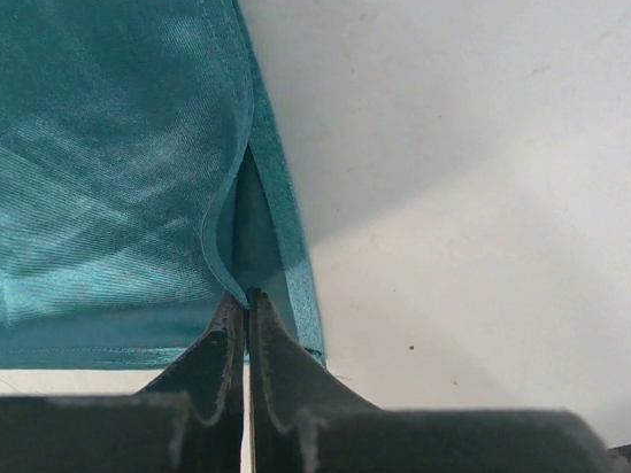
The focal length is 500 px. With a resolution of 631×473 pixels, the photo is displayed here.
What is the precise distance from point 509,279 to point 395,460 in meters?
0.123

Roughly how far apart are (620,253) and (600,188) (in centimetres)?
2.1

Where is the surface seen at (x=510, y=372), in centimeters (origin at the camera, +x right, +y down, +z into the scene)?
(6.2, 4.4, 16.6)

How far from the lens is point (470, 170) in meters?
0.127

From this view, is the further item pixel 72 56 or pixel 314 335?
pixel 314 335

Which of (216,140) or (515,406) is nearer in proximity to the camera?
(216,140)

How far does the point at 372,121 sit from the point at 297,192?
2.8 cm

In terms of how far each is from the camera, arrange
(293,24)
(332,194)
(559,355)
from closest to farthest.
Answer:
(293,24) → (332,194) → (559,355)

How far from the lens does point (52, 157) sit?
14.0 centimetres

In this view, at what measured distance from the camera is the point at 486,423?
34 mm

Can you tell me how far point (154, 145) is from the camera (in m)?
0.133

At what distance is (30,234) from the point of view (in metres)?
0.161

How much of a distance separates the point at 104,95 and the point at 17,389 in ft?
0.570

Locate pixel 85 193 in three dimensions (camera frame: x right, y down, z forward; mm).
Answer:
(-72, -13, 146)

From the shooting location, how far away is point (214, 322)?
0.386 ft

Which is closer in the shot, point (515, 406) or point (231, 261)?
point (231, 261)

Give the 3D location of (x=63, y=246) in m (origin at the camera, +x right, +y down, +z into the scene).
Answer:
(-0.087, 0.003, 0.161)

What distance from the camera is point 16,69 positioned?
12.5cm

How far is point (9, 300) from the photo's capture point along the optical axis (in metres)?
0.184

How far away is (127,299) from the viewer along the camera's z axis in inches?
6.72

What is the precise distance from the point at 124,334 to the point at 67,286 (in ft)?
0.092

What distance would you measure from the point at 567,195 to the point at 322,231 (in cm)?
6.1

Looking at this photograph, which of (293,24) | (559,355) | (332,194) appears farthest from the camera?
(559,355)
